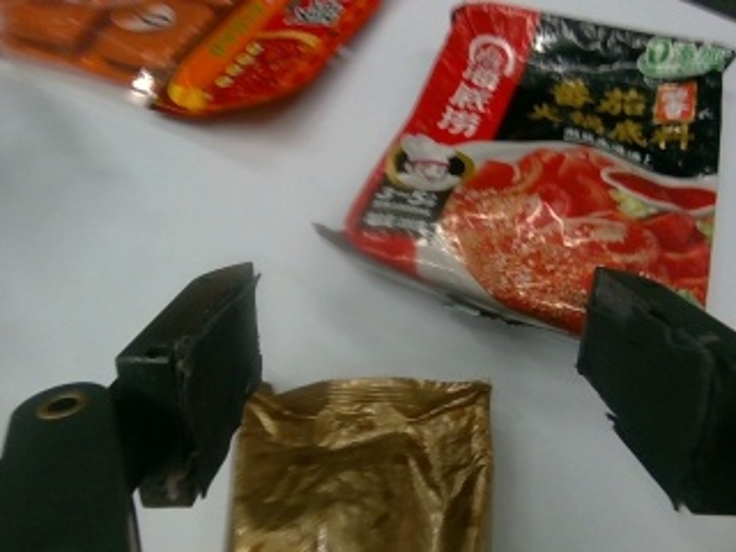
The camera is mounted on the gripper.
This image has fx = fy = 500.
Of the surface at column 270, row 419 and the surface at column 129, row 339, the more remote from the camera is the surface at column 129, row 339.
The distance from the camera to the surface at column 686, row 479 comes out to 7 centimetres.
Measured point to point, the surface at column 270, row 419 and the surface at column 297, row 178 are 13 centimetres apart.
The distance separating the surface at column 8, row 132 and the surface at column 527, row 284 is roughly 30 centimetres.
Looking at the surface at column 8, row 132 and the surface at column 635, row 323, the one further back is the surface at column 8, row 132.
Taking depth into account, the surface at column 635, row 323 and the surface at column 129, row 339 are 20 centimetres apart.
The surface at column 297, row 178 has a depth from the camera of 26 centimetres.
The surface at column 527, row 284 appears at a camera distance of 18 centimetres.
